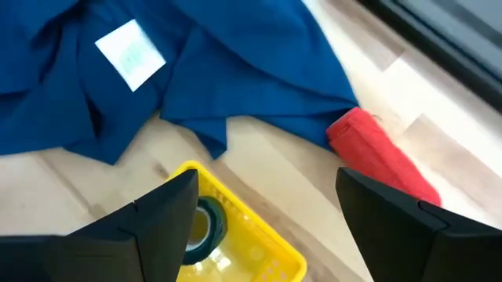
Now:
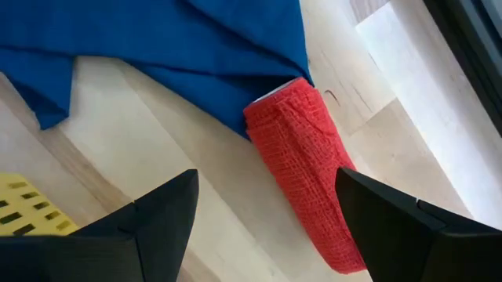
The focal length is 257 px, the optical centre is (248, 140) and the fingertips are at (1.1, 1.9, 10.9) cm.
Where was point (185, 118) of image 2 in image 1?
[290, 144]
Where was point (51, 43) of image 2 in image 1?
[214, 111]
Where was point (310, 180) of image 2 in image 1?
[377, 161]
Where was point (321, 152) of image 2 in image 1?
[380, 143]
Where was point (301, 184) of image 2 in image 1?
[372, 165]
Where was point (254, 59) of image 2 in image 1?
[324, 103]
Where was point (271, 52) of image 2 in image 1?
[333, 97]
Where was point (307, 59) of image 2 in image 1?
[355, 96]
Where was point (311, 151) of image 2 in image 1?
[373, 143]
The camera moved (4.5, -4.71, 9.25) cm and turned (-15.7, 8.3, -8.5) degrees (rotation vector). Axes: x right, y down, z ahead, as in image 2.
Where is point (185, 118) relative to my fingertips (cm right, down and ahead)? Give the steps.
Same point in image 1: (290, 144)
Lens distortion: small
Without the rotation = (290, 144) rotated by (15.7, -8.3, 8.5) degrees = (257, 76)
Disparity in x = 257 - 185 = 72 px
Pixels from centre = 257 - 248 = 9 px
Depth = (focal length * move right - pixels from centre * move ahead) / disparity = (257 * 4.5 - 9 * 9.25) / 72 = (1156.5 - 83.25) / 72 = 1073.25 / 72 = 14.9 cm
Right of the camera = (x - centre x) * depth / focal length = (185 - 248) * 14.9 / 257 = -3.7 cm
Down from the camera = (y - centre y) * depth / focal length = (118 - 140) * 14.9 / 257 = -1.3 cm
Offset = (right, down, depth) - fingertips = (-3.7, -1.3, 14.9) - (1.1, 1.9, 10.9) = (-4.8, -3.2, 4.0) cm
Would closing now pinch that exact spot? no
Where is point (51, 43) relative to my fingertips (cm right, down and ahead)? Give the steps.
Same point in image 1: (214, 111)
Lens distortion: small
Without the rotation = (214, 111) rotated by (15.7, -8.3, 8.5) degrees = (182, 25)
Disparity in x = 182 - 51 = 131 px
Pixels from centre = 182 - 248 = -66 px
Depth = (focal length * move right - pixels from centre * move ahead) / disparity = (257 * 4.5 - (-66) * 9.25) / 131 = (1156.5 - (-610.5)) / 131 = 1767 / 131 = 13.5 cm
Right of the camera ~ -10.5 cm
Down from the camera ~ -5.2 cm
Offset = (right, down, depth) - fingertips = (-10.5, -5.2, 13.5) - (1.1, 1.9, 10.9) = (-11.6, -7.1, 2.6) cm
Would closing now pinch that exact spot? no
